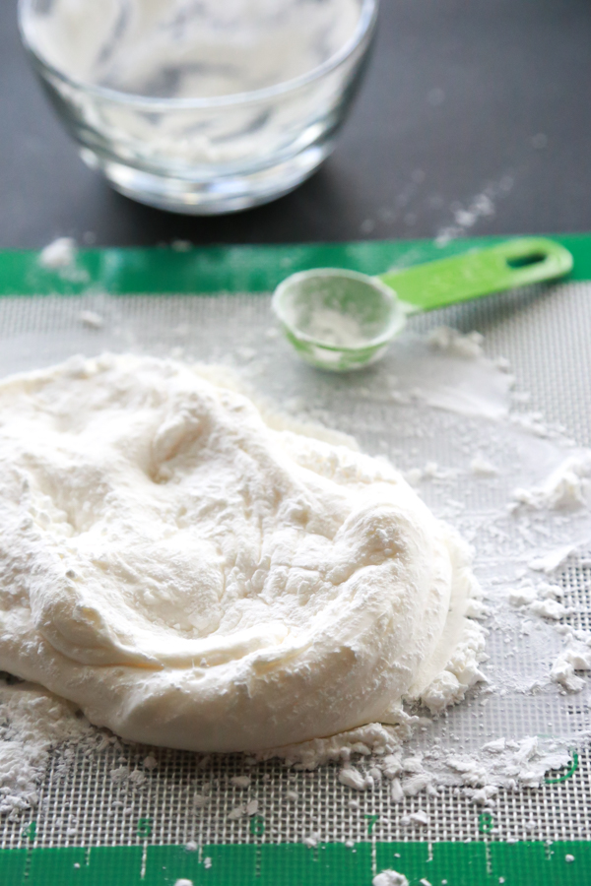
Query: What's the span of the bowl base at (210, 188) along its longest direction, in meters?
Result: roughly 0.078 m
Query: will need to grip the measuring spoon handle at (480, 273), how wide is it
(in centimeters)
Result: roughly 1.5 cm
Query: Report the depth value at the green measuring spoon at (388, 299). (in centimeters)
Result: roughly 41.7 cm
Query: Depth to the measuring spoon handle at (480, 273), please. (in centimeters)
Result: roughly 42.9 cm
